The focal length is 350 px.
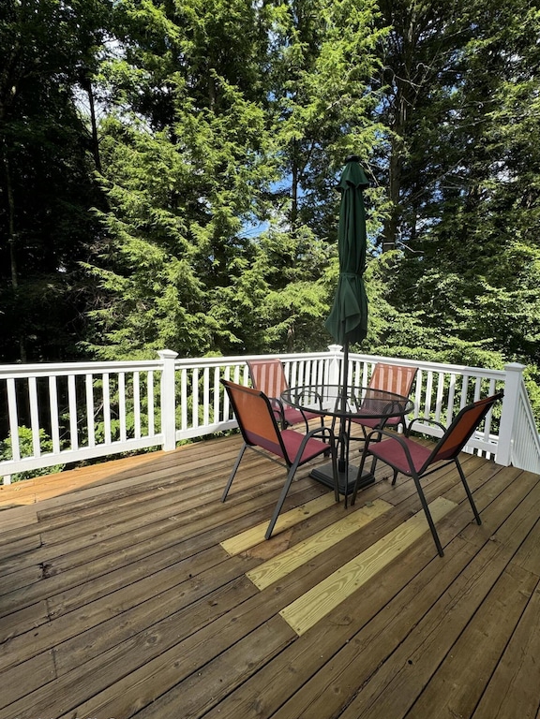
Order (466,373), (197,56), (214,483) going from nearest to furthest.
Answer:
(214,483), (466,373), (197,56)

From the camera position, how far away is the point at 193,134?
683 cm

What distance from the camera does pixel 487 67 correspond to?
25.4 feet

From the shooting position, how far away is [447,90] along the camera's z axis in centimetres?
841

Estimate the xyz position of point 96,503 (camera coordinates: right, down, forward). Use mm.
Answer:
(-1251, 1038, 2515)

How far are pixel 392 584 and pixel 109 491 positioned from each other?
6.87 feet

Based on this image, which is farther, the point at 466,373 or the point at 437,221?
the point at 437,221

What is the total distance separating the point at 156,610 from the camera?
1.58 meters

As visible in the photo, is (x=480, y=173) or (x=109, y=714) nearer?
(x=109, y=714)

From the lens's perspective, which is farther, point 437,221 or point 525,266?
point 437,221

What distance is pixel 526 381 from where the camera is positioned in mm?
7464

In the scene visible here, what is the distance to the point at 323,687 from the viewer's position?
1250 mm

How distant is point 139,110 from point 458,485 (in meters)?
9.75

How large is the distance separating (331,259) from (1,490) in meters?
6.86

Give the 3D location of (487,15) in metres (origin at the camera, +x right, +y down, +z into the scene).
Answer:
(4.73, -7.46, 7.53)

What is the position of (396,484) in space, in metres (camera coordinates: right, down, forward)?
(1.06, 1.05, 2.87)

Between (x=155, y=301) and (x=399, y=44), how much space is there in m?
8.64

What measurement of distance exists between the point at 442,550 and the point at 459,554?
90mm

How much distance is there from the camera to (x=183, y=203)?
7.34m

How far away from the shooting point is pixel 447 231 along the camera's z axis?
838cm

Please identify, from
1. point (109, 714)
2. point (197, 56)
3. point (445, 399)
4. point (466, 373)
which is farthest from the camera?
point (445, 399)

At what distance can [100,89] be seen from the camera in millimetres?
9040

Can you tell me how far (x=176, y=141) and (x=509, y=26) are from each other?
24.2ft
